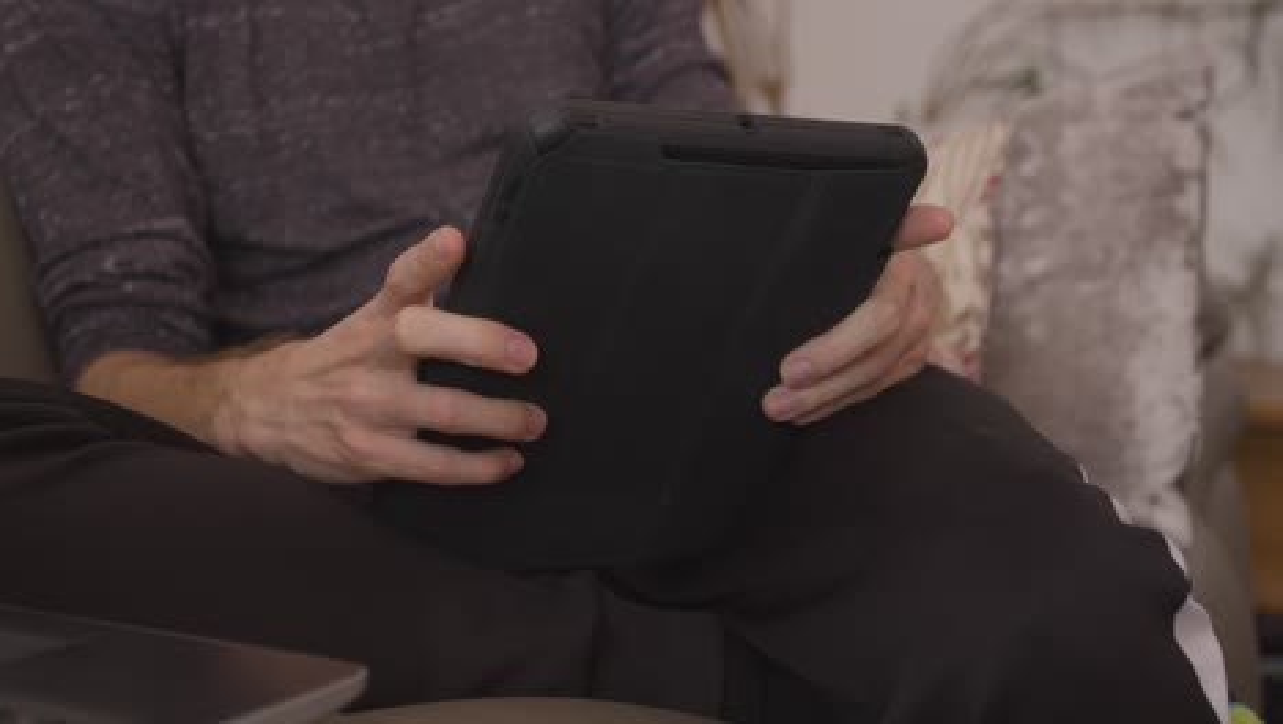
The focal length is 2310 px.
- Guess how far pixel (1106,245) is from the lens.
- ~1.623 m
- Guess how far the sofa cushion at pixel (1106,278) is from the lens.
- ~1.618 m
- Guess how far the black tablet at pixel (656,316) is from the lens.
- ~1.055 m
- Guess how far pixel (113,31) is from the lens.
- ~1.448 m
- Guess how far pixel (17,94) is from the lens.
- ~1.413 m
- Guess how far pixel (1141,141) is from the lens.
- ~1.628 m
